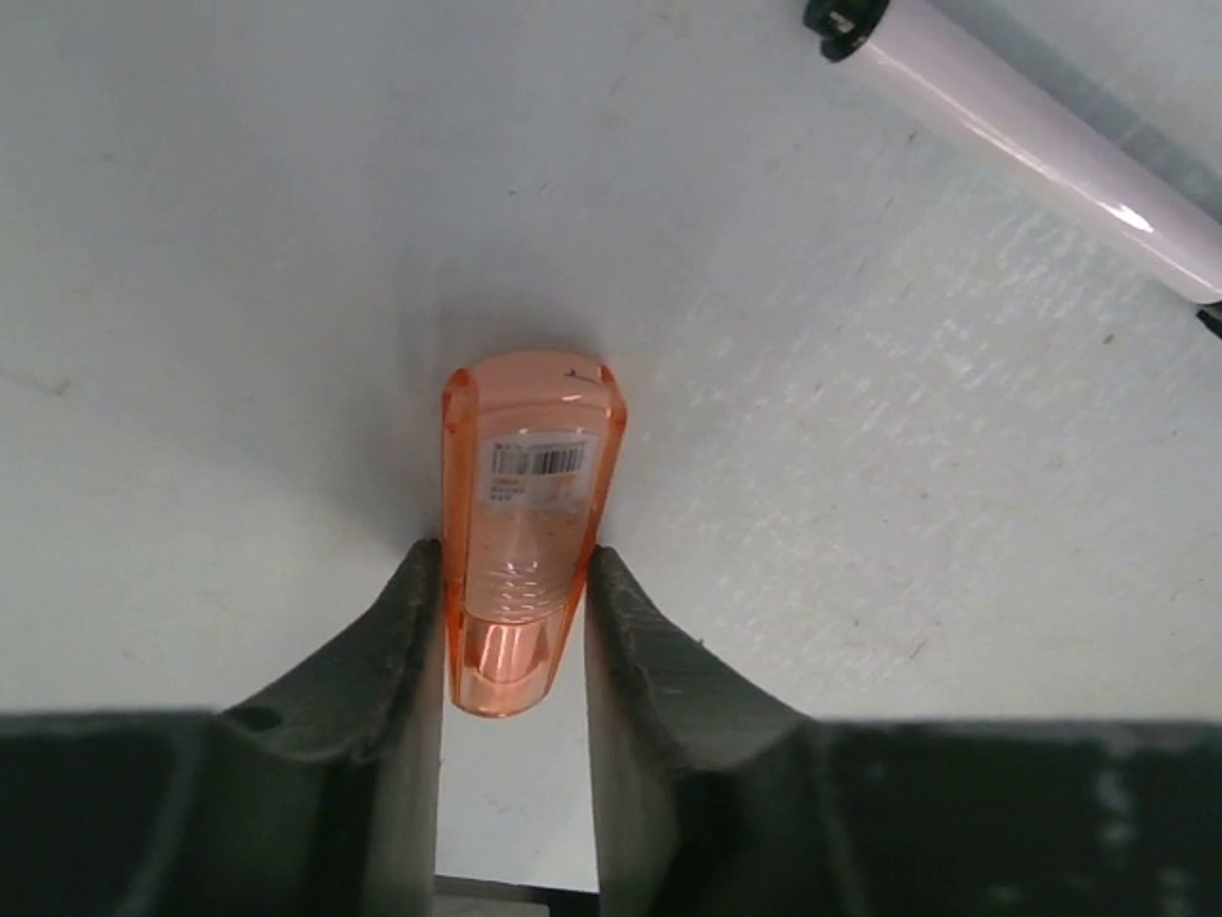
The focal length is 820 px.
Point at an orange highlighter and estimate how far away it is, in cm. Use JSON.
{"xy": [535, 411], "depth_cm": 11.2}
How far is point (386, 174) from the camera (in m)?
0.10
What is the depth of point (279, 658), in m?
0.17
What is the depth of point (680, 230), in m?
0.11
